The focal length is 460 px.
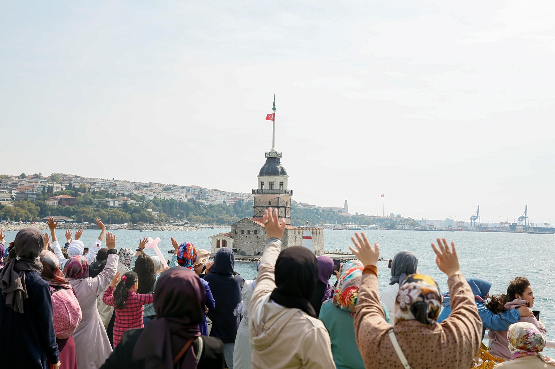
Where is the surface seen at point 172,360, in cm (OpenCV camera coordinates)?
(-49, 81, 213)

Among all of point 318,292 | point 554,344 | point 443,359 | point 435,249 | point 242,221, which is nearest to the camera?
point 443,359

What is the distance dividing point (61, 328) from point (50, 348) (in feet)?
1.10

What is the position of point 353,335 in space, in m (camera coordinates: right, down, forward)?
(0.50, 0.99, 3.04)

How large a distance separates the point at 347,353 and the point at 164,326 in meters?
1.42

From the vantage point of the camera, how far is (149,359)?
2.09 m

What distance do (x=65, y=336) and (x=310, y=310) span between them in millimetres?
2494

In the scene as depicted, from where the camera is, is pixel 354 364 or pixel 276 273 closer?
pixel 276 273

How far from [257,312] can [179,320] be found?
1.62 feet

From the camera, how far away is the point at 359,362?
3010mm

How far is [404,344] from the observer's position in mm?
2119

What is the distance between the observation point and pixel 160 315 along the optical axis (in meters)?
2.18

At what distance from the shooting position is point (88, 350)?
167 inches

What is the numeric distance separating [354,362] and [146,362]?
1475 millimetres

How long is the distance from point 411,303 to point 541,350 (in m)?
1.96

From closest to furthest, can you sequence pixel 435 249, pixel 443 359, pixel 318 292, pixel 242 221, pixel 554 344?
1. pixel 443 359
2. pixel 435 249
3. pixel 318 292
4. pixel 554 344
5. pixel 242 221

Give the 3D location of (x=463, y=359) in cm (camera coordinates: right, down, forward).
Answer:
(87, 82, 216)

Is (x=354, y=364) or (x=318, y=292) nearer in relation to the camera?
(x=354, y=364)

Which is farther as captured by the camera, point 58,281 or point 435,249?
point 58,281

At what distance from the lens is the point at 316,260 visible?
8.50 feet

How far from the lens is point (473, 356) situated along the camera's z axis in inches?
86.8

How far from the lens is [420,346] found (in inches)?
82.6

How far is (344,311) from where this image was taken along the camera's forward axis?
306 centimetres
